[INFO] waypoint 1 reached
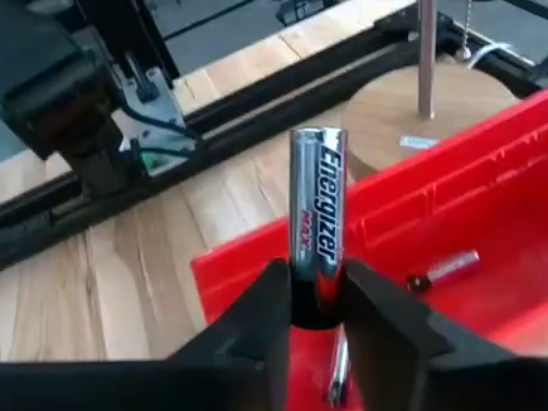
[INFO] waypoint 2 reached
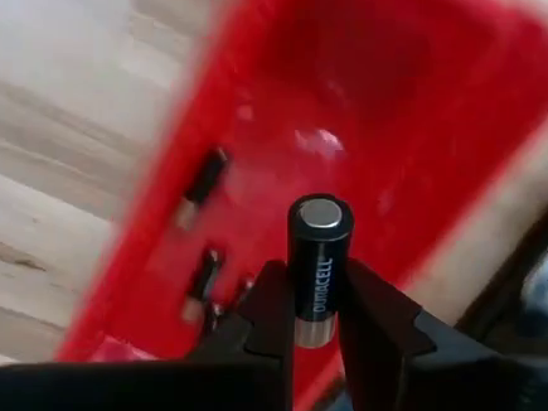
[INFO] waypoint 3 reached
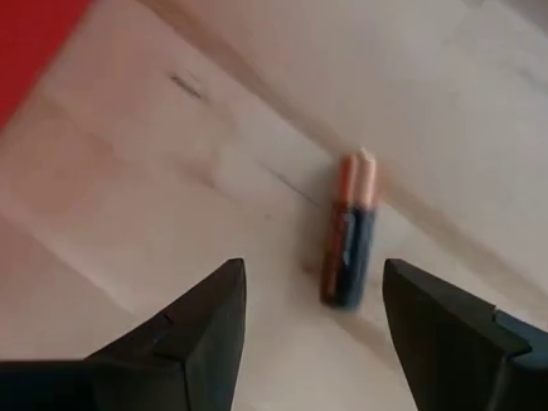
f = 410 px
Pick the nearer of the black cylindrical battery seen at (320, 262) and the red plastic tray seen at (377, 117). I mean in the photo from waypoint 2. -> black cylindrical battery
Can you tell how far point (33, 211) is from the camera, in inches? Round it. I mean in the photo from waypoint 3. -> 6
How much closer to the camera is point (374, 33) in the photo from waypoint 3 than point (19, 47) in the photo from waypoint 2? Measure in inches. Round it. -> 3
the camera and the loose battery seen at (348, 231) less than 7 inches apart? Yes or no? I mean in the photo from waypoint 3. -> Yes
